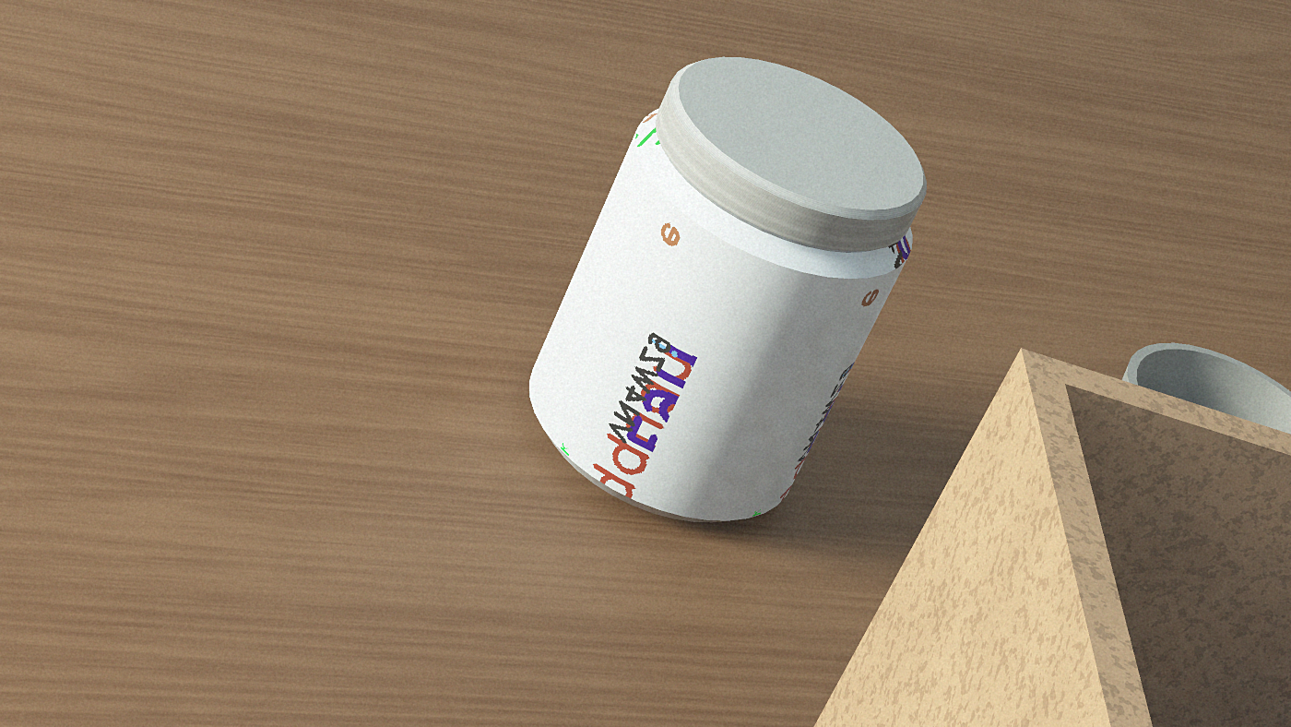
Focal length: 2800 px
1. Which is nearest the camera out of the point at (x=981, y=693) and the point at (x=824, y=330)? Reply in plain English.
The point at (x=981, y=693) is the nearer one.
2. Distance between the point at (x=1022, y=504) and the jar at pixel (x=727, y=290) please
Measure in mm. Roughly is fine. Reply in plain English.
Best guess: 290 millimeters.
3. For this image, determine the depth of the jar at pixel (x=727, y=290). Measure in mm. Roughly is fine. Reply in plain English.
The camera is 786 millimeters from the jar at pixel (x=727, y=290).
